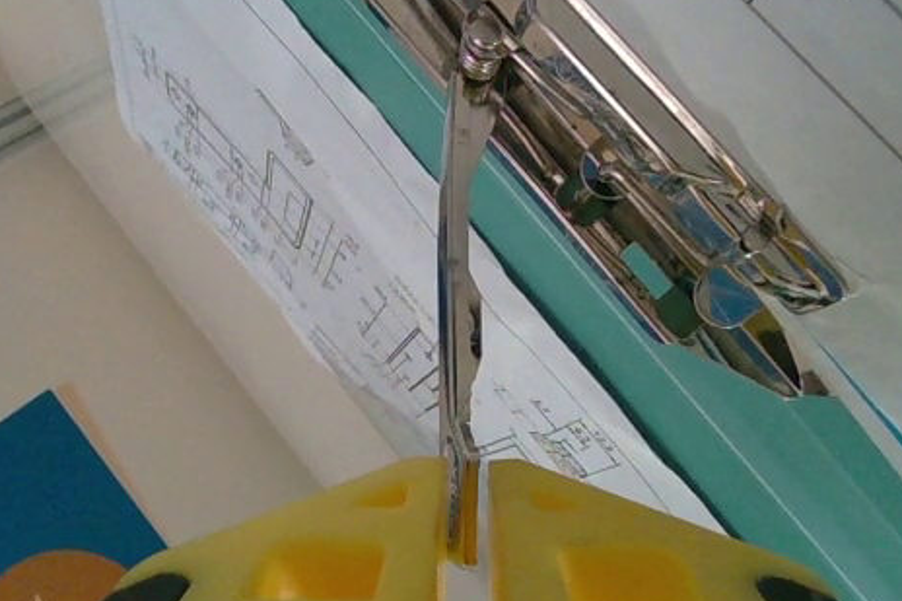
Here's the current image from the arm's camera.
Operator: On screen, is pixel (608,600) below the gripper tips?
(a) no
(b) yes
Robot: (b) yes
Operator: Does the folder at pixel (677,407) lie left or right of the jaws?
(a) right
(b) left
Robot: (a) right
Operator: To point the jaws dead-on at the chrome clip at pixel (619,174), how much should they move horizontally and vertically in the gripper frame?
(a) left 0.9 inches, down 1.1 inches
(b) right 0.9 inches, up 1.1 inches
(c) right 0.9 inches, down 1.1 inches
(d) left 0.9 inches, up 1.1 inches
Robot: (b) right 0.9 inches, up 1.1 inches
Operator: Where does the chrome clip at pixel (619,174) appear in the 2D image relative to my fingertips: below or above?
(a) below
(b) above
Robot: (b) above
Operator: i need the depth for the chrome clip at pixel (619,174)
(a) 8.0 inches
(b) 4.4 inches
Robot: (b) 4.4 inches
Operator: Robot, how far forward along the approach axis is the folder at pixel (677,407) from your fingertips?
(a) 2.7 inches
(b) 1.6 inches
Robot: (b) 1.6 inches
